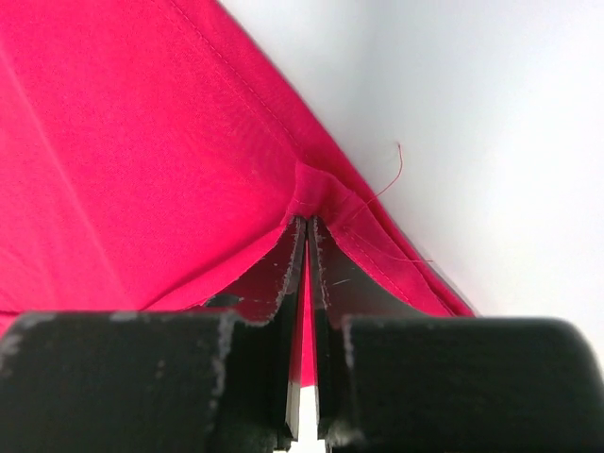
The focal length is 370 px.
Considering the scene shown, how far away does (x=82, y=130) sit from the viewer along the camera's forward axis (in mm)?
201

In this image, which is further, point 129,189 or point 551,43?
point 129,189

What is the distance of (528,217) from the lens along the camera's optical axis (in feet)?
0.480

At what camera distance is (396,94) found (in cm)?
14.8

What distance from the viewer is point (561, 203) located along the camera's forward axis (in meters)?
0.140

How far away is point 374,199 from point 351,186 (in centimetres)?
1.2

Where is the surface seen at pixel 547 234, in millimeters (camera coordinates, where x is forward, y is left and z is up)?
(146, -103, -12)

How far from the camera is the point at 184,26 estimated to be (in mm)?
162

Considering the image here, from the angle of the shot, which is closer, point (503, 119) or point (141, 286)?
point (503, 119)

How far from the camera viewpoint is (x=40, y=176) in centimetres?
23.9

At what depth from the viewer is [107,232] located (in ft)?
0.760

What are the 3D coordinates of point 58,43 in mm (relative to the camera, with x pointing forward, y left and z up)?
(180, 122, 81)

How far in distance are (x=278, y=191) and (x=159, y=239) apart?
0.300 ft

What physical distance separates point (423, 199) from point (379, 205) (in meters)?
0.020

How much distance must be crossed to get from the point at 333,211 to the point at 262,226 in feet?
0.146

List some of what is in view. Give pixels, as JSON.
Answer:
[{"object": "loose thread", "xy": [398, 176]}]

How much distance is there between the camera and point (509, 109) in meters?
0.134
